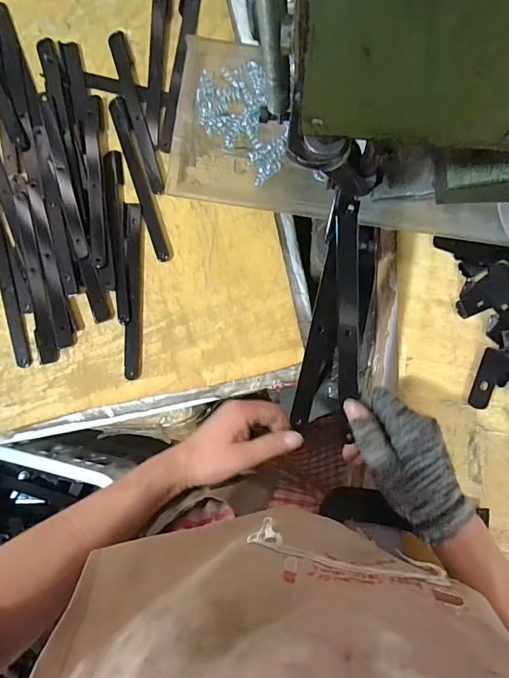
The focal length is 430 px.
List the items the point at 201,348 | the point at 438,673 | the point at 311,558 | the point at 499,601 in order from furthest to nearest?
the point at 201,348 → the point at 499,601 → the point at 311,558 → the point at 438,673

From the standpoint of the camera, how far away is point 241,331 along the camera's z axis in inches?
20.52

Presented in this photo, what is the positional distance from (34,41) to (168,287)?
379 mm

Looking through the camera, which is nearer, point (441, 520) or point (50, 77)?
point (441, 520)

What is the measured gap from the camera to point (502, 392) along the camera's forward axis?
1.405 ft

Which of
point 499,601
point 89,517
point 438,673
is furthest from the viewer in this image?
point 89,517

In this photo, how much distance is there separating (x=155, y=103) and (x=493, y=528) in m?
0.618

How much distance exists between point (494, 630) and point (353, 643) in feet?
0.259

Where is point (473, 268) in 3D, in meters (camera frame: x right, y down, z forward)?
(0.224, -0.072, 0.441)

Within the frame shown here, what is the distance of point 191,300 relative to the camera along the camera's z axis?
1.750 feet

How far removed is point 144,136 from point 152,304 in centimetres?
21.5

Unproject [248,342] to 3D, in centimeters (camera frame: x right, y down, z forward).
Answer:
(-0.8, 0.4, 51.8)

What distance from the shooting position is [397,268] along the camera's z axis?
1.505 ft

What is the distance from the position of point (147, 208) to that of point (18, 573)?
407mm

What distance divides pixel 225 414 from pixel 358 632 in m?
0.269

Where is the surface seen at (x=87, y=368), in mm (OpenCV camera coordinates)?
(-208, 37, 537)

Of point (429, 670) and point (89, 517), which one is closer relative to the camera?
point (429, 670)

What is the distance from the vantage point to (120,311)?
53.5 cm

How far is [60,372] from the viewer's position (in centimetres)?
53.6

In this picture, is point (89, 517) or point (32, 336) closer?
point (89, 517)

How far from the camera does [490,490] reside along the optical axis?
422mm

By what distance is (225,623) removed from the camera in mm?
174

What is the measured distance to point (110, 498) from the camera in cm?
37.6
